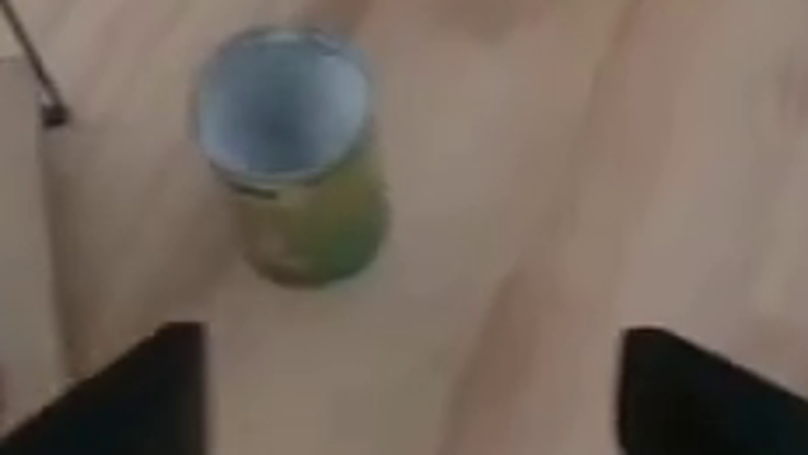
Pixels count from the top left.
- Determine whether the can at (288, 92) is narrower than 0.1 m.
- yes
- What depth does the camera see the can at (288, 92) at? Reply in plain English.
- Roughly 0.419 m.
